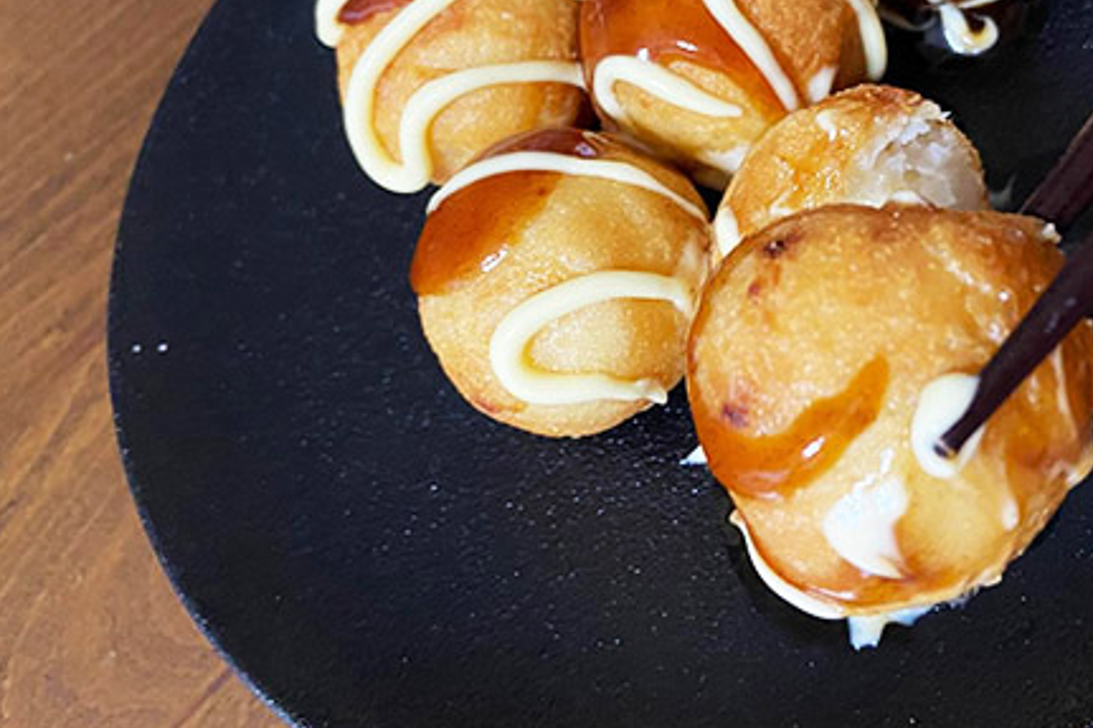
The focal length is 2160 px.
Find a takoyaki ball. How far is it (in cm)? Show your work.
Position in the image: (881, 399)
Edges: (860, 211), (906, 612)
Apparent size = sqrt((906 - 860)**2 + (612 - 211)**2) = 404 px
Real size ~ 4.5 cm
Depth = focal length * real size / apparent size = 2160 * 4.5 / 404 = 24.1 cm
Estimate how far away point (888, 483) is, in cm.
24.0
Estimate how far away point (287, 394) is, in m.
0.302
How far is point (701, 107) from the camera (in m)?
0.287
